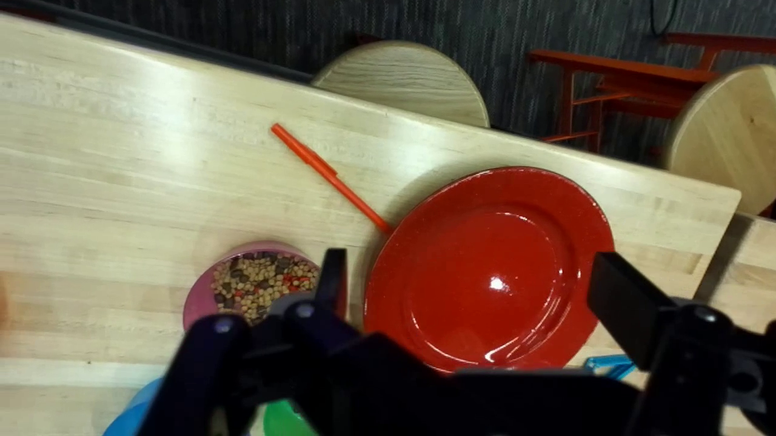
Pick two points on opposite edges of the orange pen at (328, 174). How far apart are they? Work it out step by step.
True size ≈ 13.4 cm
Edges: (273, 125), (391, 230)
Size in the image = √((391 − 273)² + (230 − 125)²) = 158 px
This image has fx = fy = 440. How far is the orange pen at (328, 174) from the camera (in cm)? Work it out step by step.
Depth = focal length × true size / size in the image = 440 × 13.4 / 158 = 37.3 cm
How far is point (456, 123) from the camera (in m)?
0.390
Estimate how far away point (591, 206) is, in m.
0.412
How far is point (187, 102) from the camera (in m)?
0.328
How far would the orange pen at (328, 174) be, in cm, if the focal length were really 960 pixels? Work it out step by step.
Depth = focal length × true size / size in the image = 960 × 13.4 / 158 = 81.4 cm
